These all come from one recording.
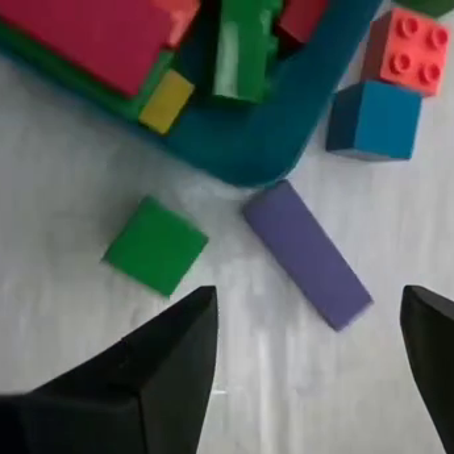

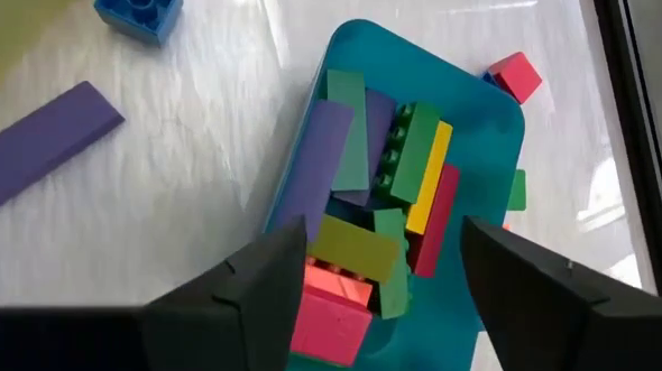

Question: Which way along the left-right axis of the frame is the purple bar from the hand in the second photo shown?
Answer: left

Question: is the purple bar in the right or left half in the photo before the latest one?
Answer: right

